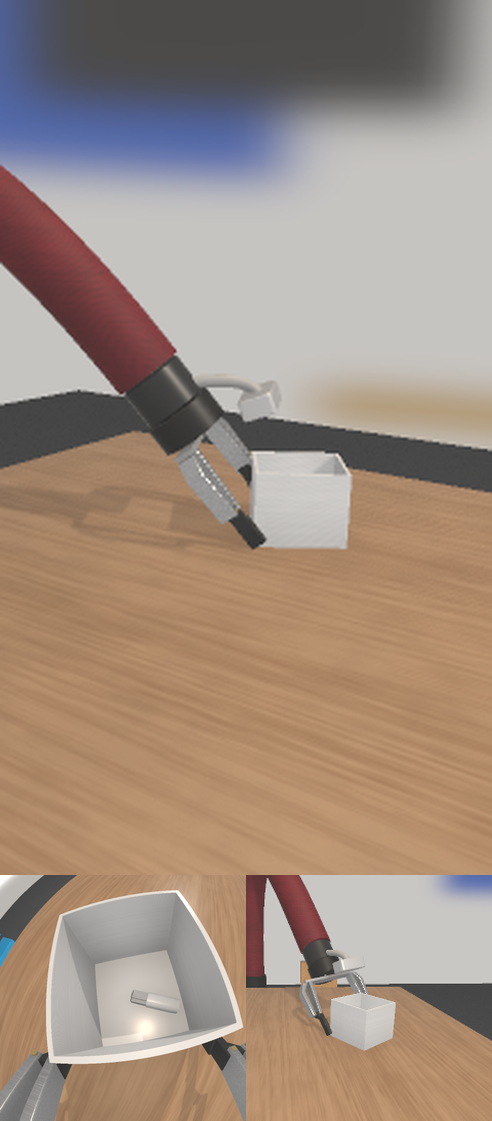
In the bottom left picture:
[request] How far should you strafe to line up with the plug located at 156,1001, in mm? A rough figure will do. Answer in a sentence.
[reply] The horizontal offset in the image from the tool tip to the plug located at 156,1001 is 12 millimetres right.
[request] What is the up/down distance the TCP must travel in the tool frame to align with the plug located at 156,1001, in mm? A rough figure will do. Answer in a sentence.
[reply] The vertical component of the plug located at 156,1001's offset from the gripper axis, in the wrist image, is 23 millimetres up.
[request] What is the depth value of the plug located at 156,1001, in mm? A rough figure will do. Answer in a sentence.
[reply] The camera sees the plug located at 156,1001 at a depth of 121 millimetres.
